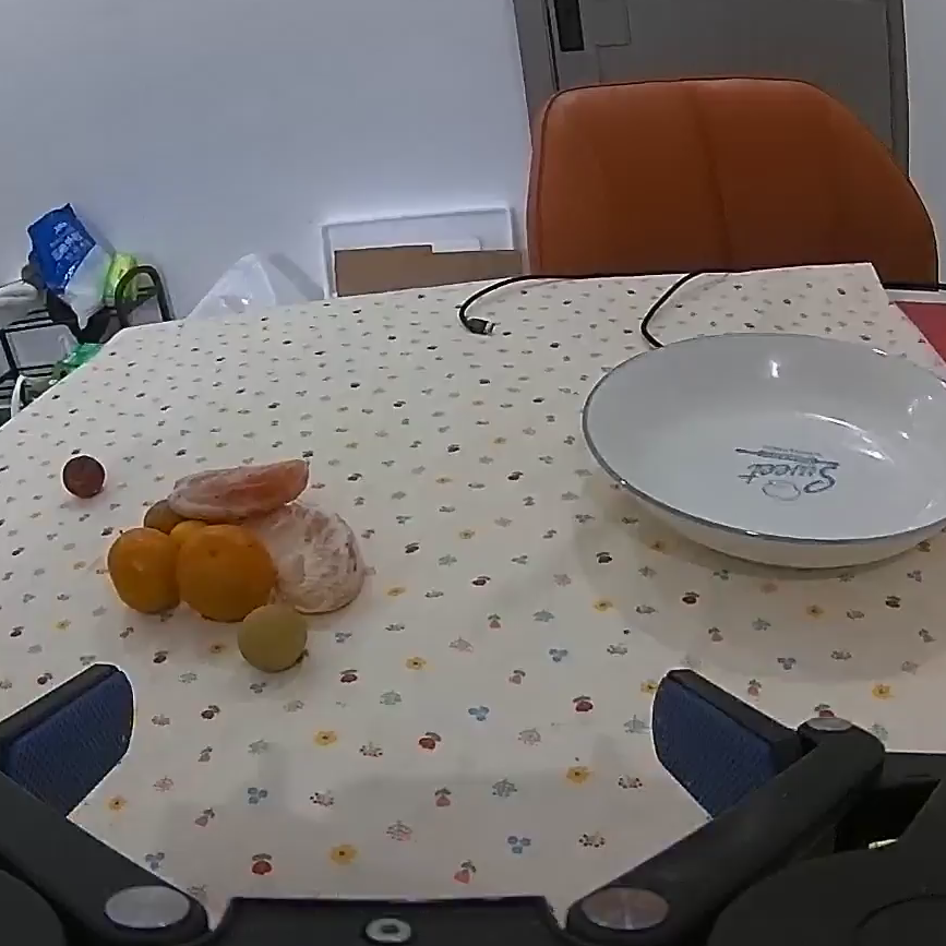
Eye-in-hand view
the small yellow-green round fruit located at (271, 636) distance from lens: 315 mm
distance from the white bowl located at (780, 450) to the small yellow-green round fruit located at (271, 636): 271 mm
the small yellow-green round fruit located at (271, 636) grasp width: 28 mm
